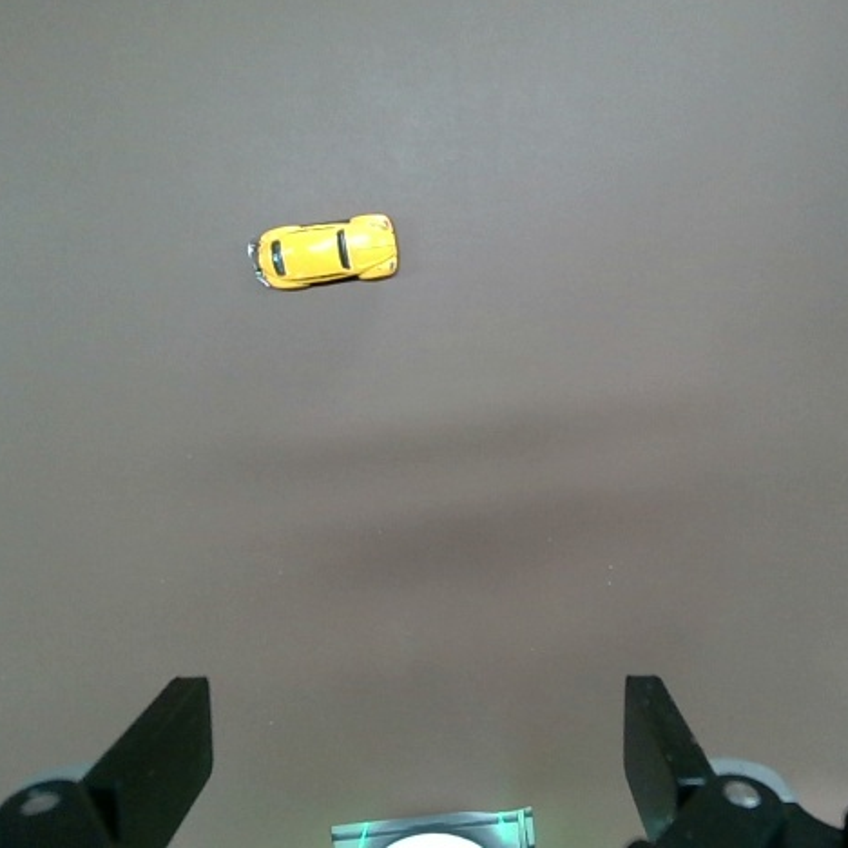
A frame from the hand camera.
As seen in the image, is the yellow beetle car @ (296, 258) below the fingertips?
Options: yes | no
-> no
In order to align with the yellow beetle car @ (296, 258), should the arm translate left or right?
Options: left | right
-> left
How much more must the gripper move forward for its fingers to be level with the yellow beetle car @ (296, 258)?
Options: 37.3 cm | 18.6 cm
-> 37.3 cm
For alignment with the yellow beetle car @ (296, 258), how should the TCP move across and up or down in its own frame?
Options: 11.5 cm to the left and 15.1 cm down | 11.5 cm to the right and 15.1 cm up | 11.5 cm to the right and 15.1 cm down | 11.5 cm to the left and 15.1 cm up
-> 11.5 cm to the left and 15.1 cm up
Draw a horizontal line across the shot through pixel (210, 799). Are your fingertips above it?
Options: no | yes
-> yes
